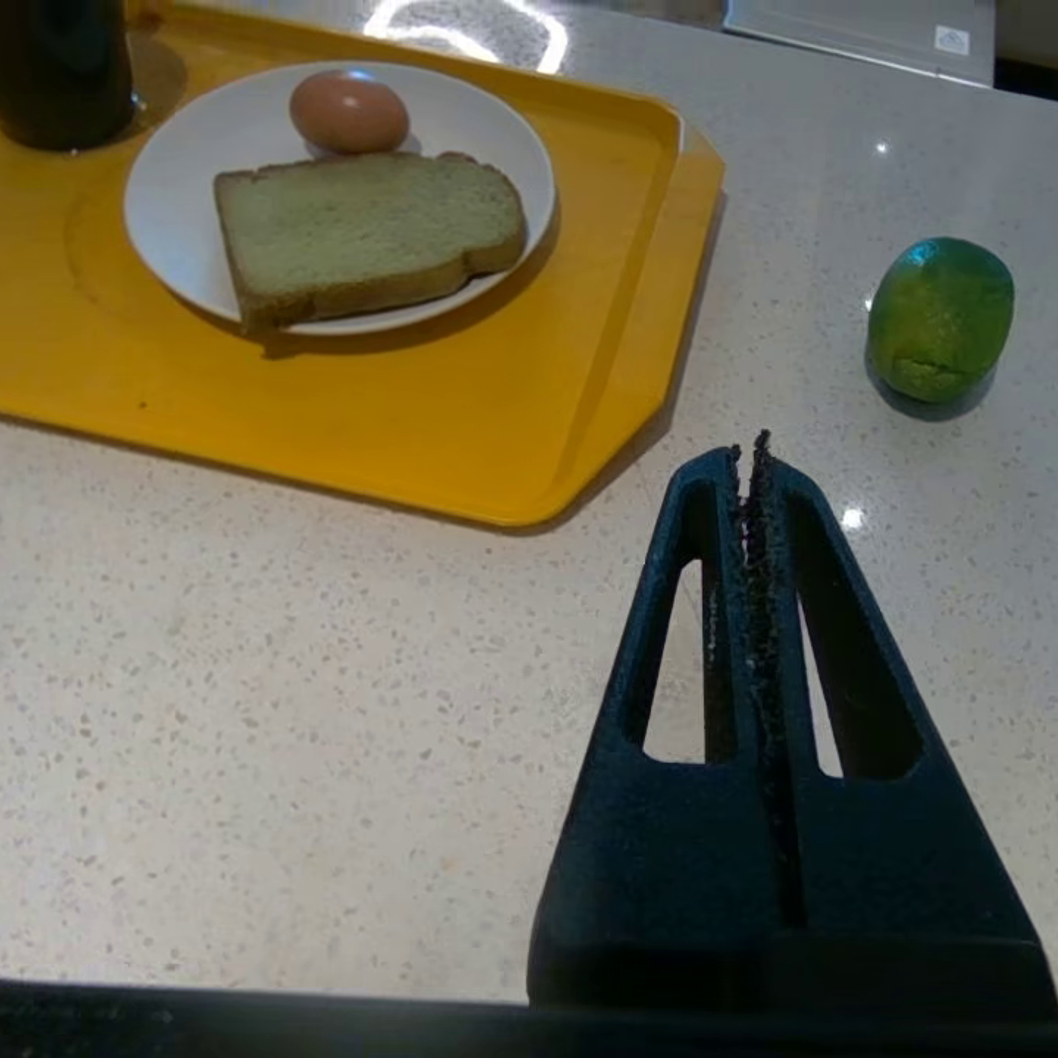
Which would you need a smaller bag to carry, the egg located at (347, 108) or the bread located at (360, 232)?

The egg

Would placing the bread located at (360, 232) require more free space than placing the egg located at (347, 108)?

Yes

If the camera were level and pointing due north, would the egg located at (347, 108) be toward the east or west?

West

